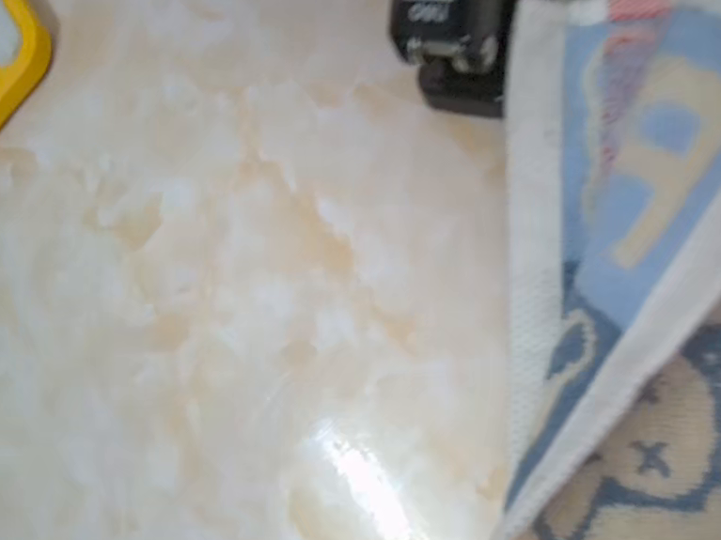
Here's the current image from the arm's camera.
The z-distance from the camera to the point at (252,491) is 7.8 in.
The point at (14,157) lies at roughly 11.0 in from the camera.
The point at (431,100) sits 7.5 in from the camera.
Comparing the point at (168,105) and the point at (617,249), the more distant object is the point at (168,105).
